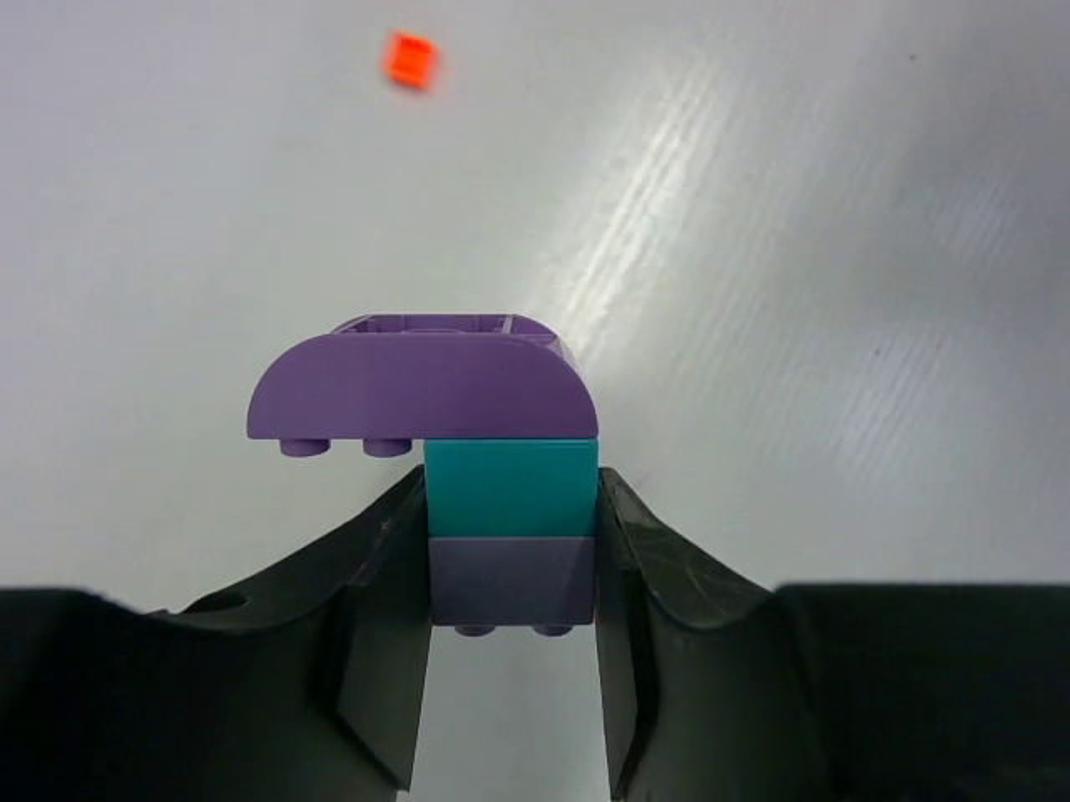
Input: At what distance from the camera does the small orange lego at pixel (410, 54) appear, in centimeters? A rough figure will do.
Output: 26
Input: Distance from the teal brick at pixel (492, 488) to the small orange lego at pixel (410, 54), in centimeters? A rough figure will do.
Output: 21
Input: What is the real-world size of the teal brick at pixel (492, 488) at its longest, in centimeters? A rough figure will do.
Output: 3
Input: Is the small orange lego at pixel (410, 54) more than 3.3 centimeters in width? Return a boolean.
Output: False
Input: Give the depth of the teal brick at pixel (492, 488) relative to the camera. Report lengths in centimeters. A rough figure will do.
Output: 12
